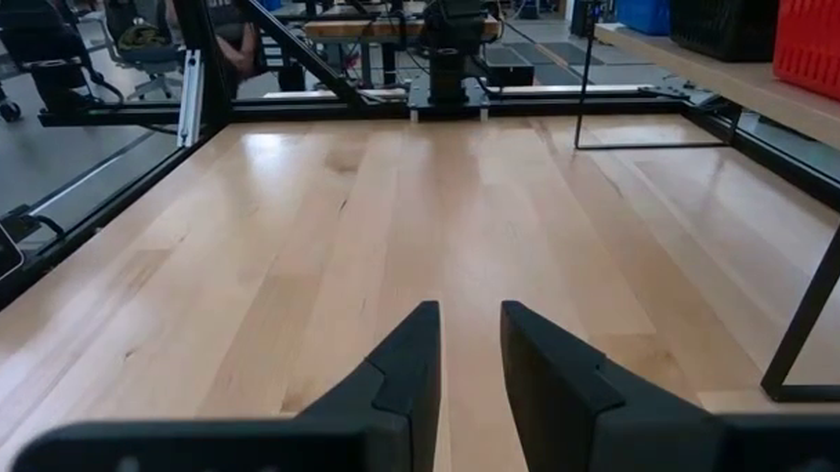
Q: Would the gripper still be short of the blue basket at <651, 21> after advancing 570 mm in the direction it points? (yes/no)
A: No.
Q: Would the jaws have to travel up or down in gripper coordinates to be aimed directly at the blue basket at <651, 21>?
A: Up.
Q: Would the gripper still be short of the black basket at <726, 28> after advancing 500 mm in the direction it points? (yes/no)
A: No.
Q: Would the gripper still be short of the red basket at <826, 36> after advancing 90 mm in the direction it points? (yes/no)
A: Yes.
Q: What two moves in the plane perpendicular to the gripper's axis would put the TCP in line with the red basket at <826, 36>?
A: 19.3 cm to the right; 7.8 cm up.
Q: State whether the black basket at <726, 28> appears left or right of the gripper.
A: Right.
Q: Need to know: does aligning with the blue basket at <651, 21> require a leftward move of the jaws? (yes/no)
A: No.
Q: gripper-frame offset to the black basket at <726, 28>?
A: 19.6 cm to the right; 9.2 cm up; 25.4 cm forward.
